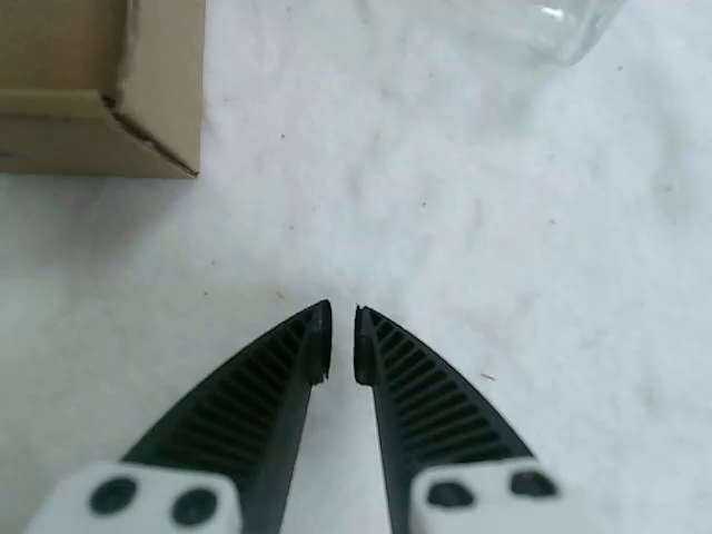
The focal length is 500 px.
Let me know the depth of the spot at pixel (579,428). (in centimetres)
About 16.0 cm

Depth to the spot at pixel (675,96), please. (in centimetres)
About 17.1 cm

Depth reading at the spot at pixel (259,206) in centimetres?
About 16.0 cm

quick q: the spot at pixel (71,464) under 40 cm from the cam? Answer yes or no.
Yes

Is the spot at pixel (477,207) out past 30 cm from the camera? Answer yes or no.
No

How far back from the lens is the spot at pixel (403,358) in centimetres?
About 11.5 cm

